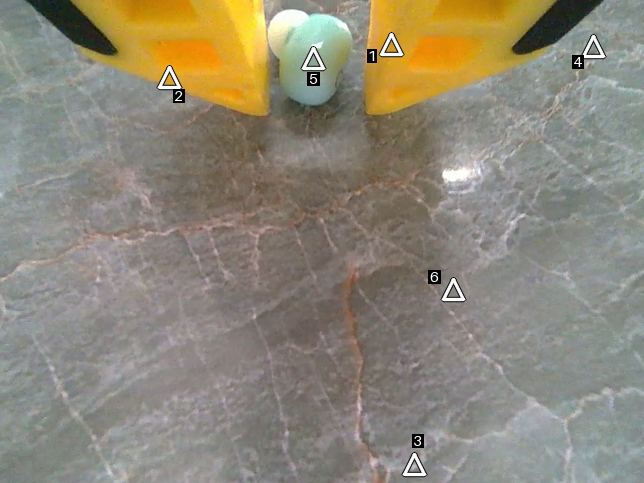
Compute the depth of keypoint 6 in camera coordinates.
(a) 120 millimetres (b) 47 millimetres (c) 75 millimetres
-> c
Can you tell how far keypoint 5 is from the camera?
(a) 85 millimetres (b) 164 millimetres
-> a
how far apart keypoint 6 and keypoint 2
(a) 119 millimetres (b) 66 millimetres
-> b
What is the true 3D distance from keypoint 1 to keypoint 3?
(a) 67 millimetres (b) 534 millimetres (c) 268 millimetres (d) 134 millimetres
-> a
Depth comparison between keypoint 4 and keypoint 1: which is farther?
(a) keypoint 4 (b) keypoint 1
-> a
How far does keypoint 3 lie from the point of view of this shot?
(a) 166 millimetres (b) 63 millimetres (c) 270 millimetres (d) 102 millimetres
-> b
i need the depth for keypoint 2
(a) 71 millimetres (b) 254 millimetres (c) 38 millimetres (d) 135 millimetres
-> a
